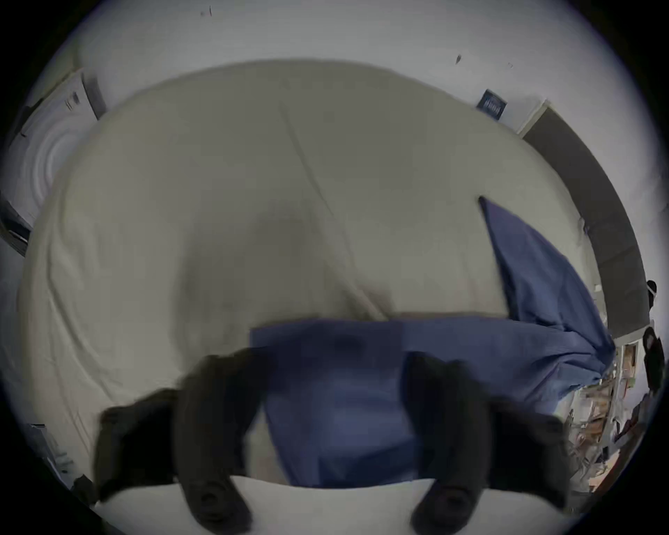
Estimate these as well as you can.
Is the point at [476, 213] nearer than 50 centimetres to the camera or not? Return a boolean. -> True
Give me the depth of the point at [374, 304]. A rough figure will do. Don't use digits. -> Thirteen centimetres
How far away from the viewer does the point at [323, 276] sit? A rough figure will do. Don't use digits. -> Thirteen centimetres
